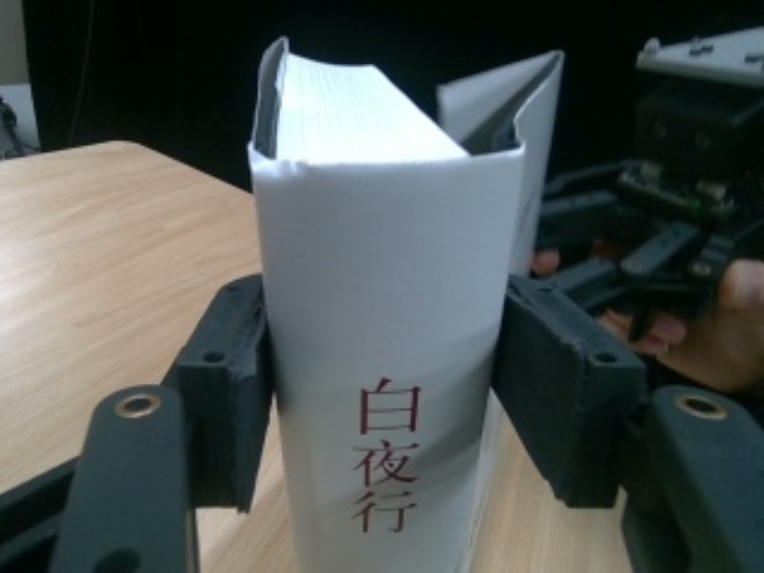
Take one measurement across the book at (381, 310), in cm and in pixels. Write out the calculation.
Actual size: about 3.8 cm
Endpoints: (265, 303), (499, 318)
Apparent size = sqrt((499 - 265)^2 + (318 - 303)^2) = 234 px
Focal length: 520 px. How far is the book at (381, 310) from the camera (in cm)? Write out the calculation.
Distance = focal length * actual size / apparent size = 520 * 3.8 / 234 = 8.4 cm
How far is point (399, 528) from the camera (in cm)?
9.5
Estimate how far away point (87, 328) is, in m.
0.327
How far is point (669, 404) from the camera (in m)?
0.064
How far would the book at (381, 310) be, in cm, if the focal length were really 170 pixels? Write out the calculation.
Distance = focal length * actual size / apparent size = 170 * 3.8 / 234 = 2.8 cm
